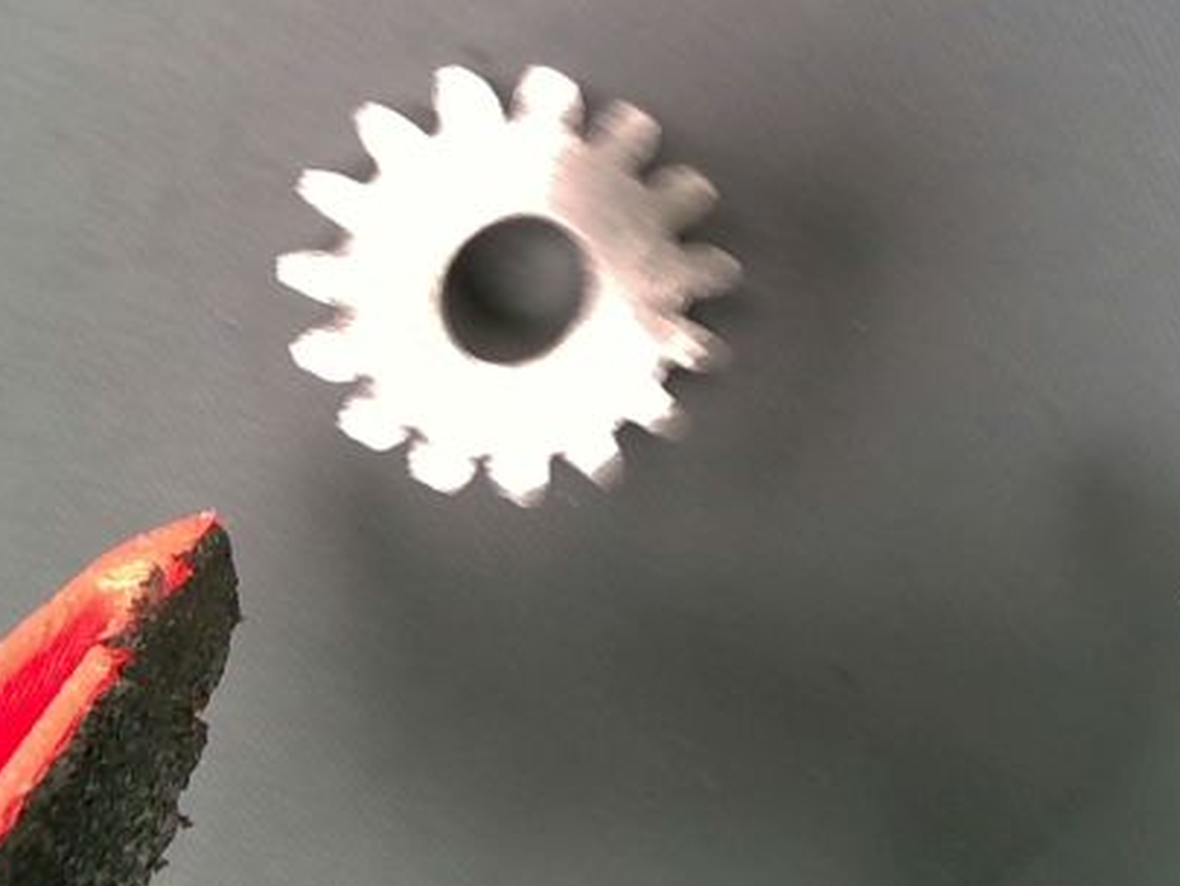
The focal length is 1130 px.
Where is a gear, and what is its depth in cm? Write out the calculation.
Location: (488, 170)
Opposite edges: (310, 169), (666, 374)
Size in pixels = √((666 - 310)² + (374 - 169)²) = 411 px
Real size ≈ 3.9 cm
Depth = focal length · real size / size in pixels = 1130 · 3.9 / 411 = 10.7 cm
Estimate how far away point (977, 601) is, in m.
0.14
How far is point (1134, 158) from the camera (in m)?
0.13
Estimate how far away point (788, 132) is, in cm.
13.0
